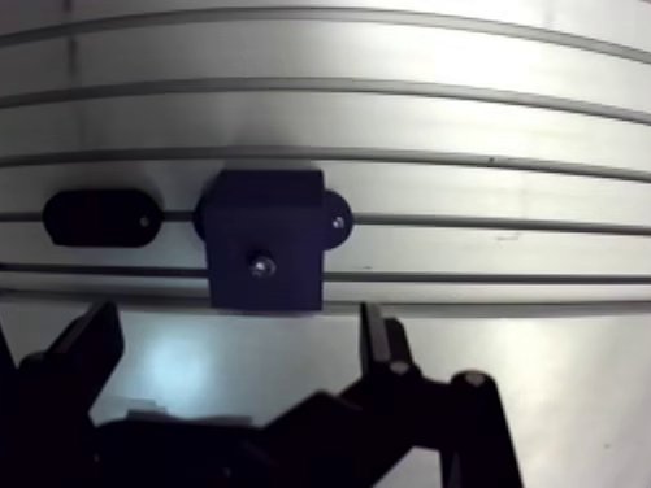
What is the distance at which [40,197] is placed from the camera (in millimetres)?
364

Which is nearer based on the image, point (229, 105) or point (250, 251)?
point (250, 251)

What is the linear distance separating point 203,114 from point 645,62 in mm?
343

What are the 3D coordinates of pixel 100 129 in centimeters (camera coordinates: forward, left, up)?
(33.9, 16.8, 8.7)

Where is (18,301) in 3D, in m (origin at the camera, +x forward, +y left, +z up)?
(0.394, 0.283, -0.052)

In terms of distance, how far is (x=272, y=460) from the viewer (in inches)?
3.54

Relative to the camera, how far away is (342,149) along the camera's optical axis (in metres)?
0.356

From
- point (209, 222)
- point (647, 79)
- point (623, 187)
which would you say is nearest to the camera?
point (209, 222)

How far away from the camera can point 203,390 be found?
43.7 centimetres

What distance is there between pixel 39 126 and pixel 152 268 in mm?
152

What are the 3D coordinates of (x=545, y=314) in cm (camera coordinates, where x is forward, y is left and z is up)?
(40.5, -19.3, -6.1)

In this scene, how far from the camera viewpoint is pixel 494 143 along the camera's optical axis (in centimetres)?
34.7

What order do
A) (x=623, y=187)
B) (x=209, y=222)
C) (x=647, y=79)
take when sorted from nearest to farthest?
(x=209, y=222), (x=647, y=79), (x=623, y=187)

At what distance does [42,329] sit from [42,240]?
88 mm

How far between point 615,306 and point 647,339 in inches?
2.49

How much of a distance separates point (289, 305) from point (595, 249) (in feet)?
0.878

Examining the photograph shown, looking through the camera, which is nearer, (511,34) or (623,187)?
(511,34)

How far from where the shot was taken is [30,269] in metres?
0.394

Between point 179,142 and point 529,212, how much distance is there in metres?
0.272

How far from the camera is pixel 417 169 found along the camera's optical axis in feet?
1.171

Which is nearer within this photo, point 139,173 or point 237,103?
point 237,103

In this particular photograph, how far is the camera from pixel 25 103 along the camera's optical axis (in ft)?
1.086

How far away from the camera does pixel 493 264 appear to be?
39.2cm
